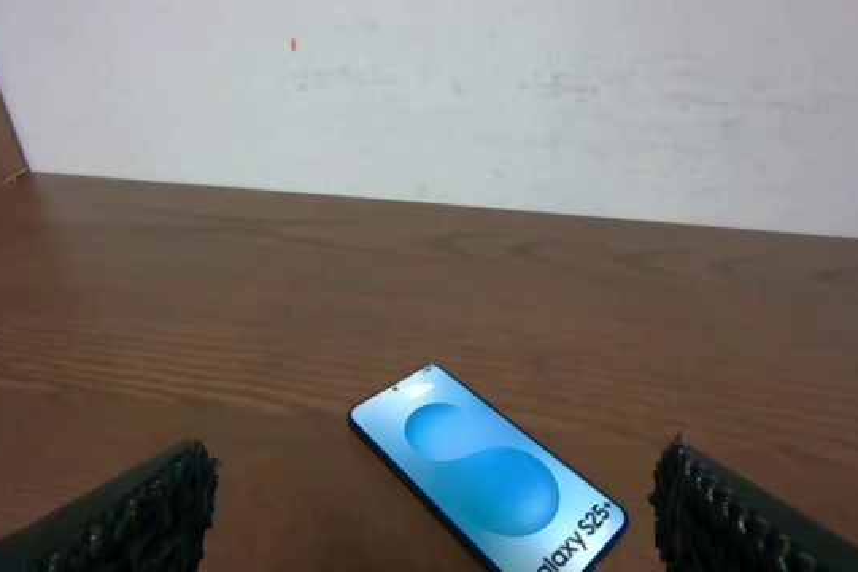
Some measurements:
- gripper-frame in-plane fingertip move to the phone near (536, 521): 5 cm right; 15 cm down
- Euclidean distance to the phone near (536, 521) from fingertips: 19 cm
